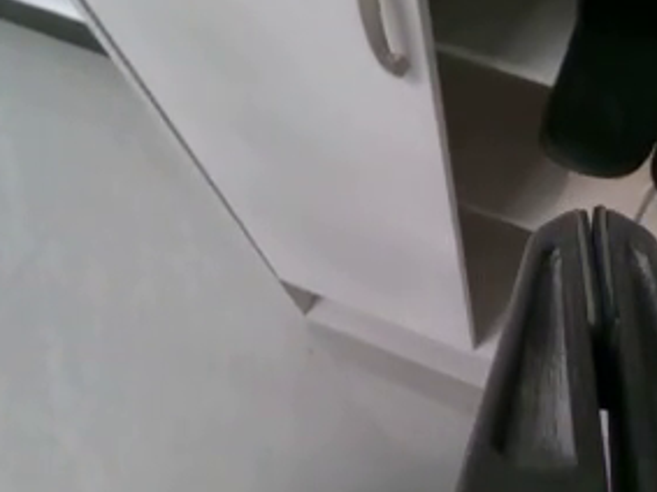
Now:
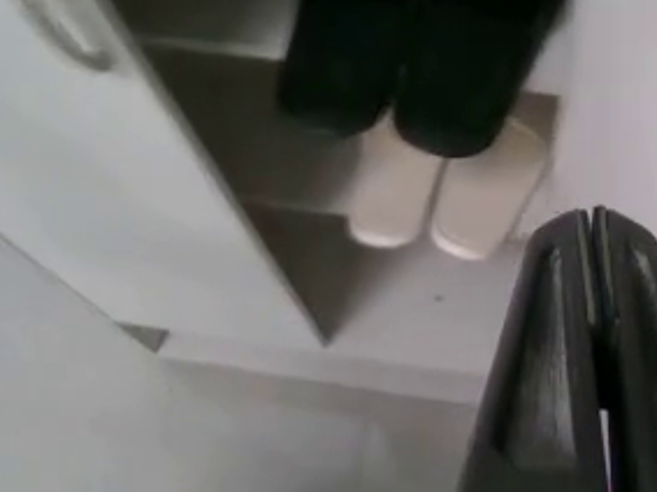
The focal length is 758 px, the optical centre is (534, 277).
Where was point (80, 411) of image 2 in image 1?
[223, 352]
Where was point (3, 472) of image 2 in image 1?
[145, 393]
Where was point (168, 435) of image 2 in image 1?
[299, 394]
